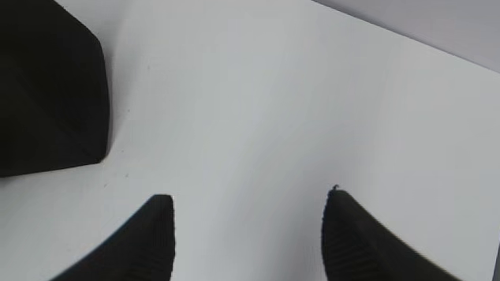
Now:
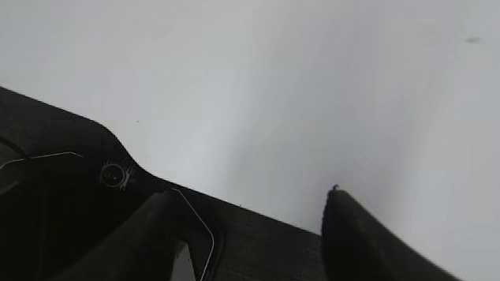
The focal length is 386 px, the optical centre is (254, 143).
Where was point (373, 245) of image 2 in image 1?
on the gripper
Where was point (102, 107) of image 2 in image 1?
out of view
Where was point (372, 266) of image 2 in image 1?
on the gripper
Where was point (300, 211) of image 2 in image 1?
out of view
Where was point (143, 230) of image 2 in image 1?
on the gripper
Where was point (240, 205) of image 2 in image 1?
out of view
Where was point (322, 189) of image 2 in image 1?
out of view
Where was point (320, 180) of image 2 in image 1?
out of view
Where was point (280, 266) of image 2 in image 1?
out of view
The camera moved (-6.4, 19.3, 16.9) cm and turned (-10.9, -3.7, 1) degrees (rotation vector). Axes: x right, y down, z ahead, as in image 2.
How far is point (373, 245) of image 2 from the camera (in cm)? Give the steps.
Match in image 1: it moves with the camera, so can't triangulate
Estimated depth ≈ 8.8 cm
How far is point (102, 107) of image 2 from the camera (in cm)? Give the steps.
Match in image 1: out of view, so can't triangulate
Estimated depth ≈ 29.4 cm
